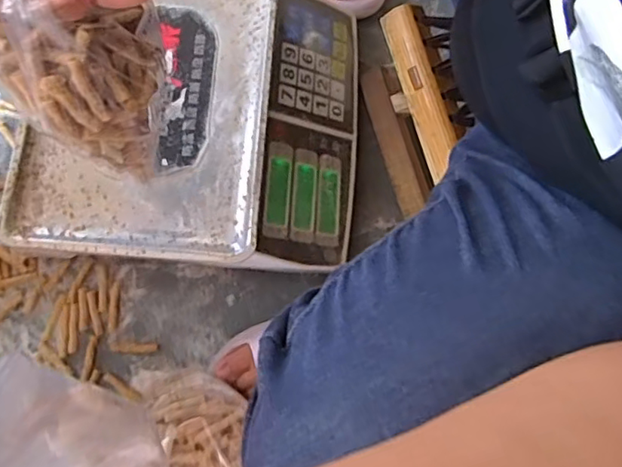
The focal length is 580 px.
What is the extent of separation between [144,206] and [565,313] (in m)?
0.403

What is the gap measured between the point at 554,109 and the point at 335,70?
1.258 ft

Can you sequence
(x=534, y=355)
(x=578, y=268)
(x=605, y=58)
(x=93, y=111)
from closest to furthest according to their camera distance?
1. (x=605, y=58)
2. (x=534, y=355)
3. (x=578, y=268)
4. (x=93, y=111)

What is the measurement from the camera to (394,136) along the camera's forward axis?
65.8 cm

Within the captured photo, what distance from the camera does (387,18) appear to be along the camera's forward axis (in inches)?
21.00

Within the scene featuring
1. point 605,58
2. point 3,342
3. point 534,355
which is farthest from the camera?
point 3,342

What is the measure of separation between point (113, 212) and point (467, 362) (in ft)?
1.336

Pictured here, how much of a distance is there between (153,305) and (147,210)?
0.460ft

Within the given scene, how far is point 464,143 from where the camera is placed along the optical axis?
0.426m

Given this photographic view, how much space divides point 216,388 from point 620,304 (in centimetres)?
40.2

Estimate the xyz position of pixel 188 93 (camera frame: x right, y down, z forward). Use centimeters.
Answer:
(-12.6, -14.5, 56.8)

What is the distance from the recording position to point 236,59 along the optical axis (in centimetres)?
57.6

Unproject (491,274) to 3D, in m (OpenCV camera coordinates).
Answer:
(0.078, 0.015, 0.261)

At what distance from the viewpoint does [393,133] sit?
0.659 metres

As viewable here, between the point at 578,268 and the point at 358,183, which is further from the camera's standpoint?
the point at 358,183

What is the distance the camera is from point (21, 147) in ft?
1.764

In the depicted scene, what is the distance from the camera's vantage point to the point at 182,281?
0.650 m

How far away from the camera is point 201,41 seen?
577 millimetres

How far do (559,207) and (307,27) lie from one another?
41.5 centimetres

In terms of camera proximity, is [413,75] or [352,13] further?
[352,13]

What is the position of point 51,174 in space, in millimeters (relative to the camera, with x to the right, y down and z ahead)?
(-252, -60, 547)

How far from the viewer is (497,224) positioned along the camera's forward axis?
0.293 meters

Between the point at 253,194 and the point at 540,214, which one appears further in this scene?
the point at 253,194
